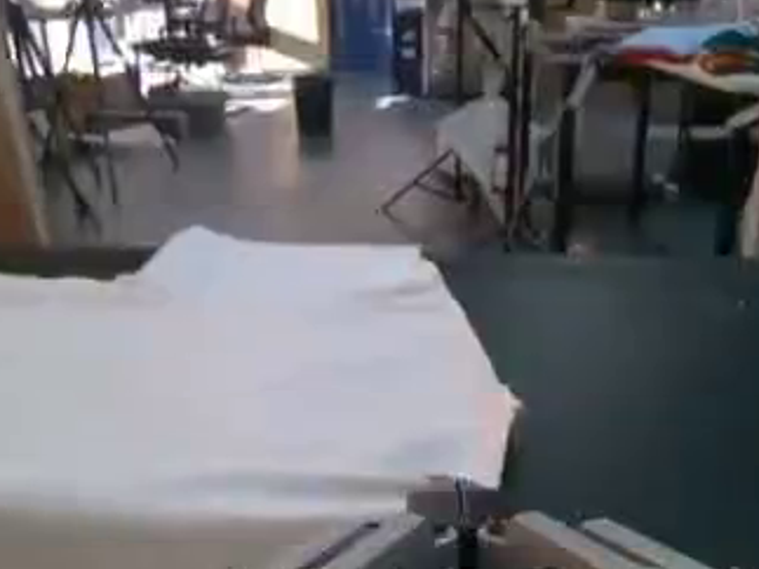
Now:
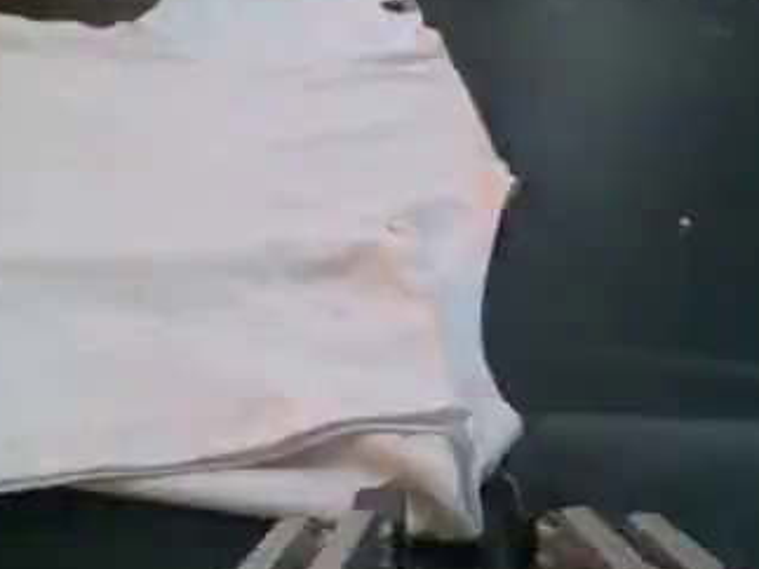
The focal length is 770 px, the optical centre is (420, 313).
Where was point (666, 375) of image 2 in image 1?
out of view
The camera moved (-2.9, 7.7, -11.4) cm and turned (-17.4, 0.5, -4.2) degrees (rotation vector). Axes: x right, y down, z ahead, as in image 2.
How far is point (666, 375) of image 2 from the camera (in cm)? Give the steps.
Match in image 1: out of view, so can't triangulate
Estimated depth: about 29.6 cm
